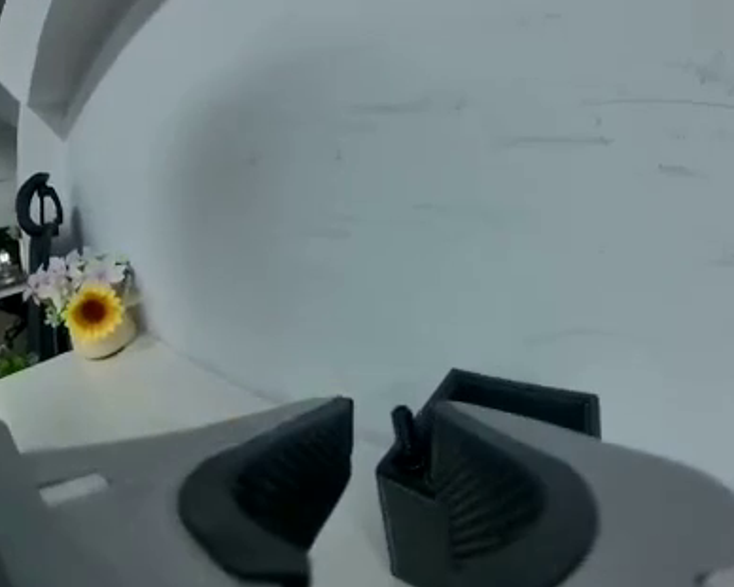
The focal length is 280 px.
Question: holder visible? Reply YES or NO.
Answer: YES

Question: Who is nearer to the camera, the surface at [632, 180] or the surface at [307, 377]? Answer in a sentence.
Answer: Measured from the camera, the closer of the surface at [632, 180] and the surface at [307, 377] is the surface at [632, 180].

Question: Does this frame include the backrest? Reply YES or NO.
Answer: NO

